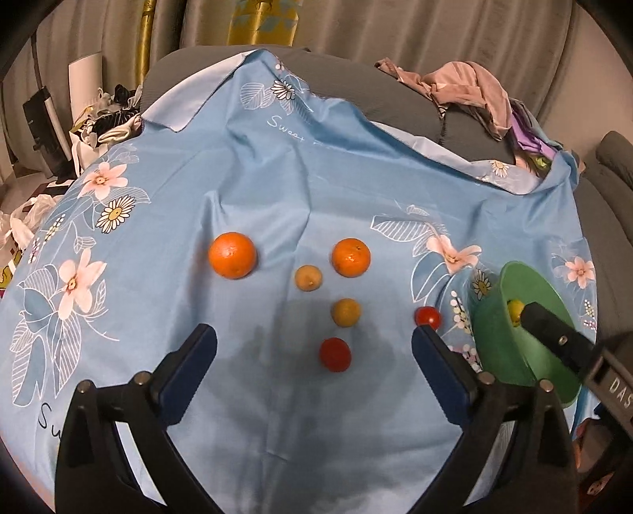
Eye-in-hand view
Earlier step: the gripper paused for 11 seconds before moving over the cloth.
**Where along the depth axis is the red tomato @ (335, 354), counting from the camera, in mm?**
The red tomato @ (335, 354) sits about 185 millimetres away.

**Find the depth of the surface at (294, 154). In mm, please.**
328 millimetres.

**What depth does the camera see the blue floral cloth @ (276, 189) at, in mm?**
291 millimetres, roughly.

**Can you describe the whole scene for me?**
A light blue cloth with flowers and leaves is spread over a grey sofa, and several round fruits in orange, yellowish and red lie on it. A green bowl is tipped on the right beside a dark robot gripper. Clothes are piled on the sofa behind, with grey curtains in the background.

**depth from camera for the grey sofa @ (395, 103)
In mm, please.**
I'd estimate 458 millimetres.

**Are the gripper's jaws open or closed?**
The gripper's jaws are open, with a wide gap between them.

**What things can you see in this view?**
I can see a blue floral cloth, several round orange, yellowish and red fruits, a green bowl, a grey sofa, a pile of clothes and dark gripper arms.

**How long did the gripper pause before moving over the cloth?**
It paused for 11 seconds.

